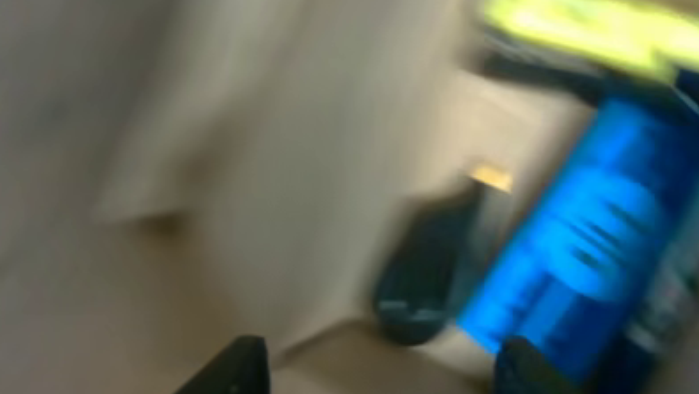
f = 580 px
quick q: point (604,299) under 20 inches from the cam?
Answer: yep
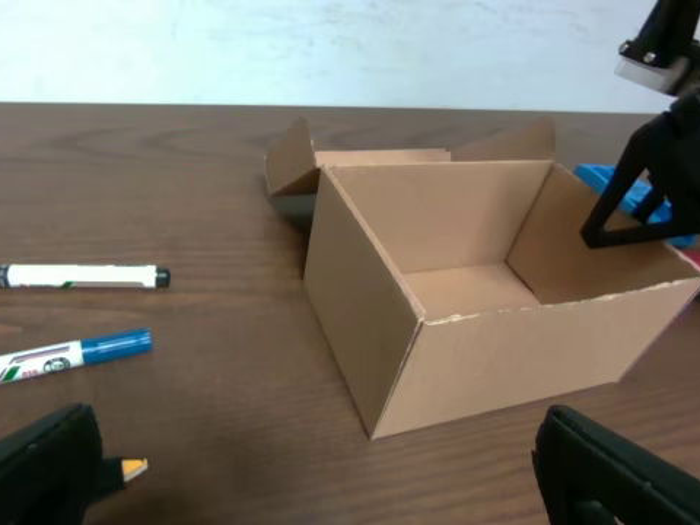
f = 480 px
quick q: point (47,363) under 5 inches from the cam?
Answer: nope
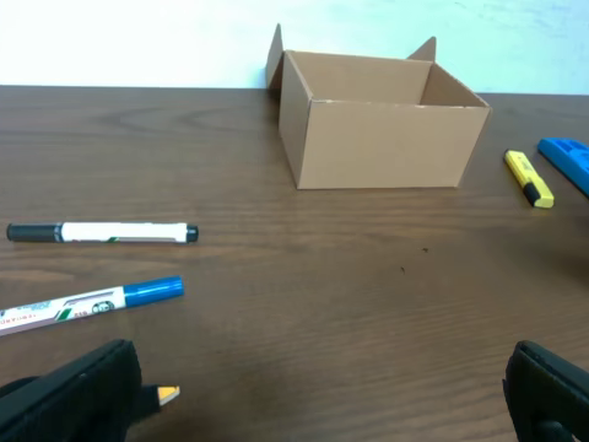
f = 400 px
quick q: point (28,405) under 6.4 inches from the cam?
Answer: yep
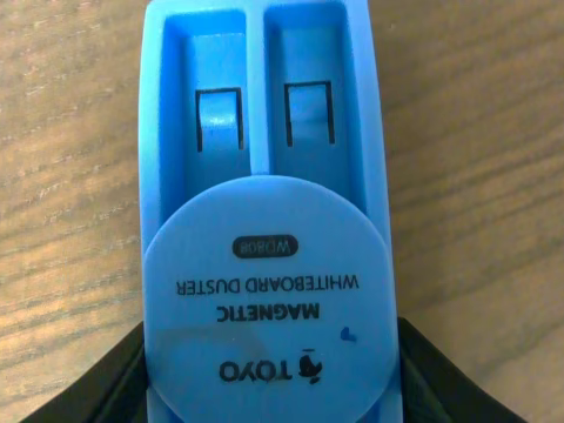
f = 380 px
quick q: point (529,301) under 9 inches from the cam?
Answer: yep
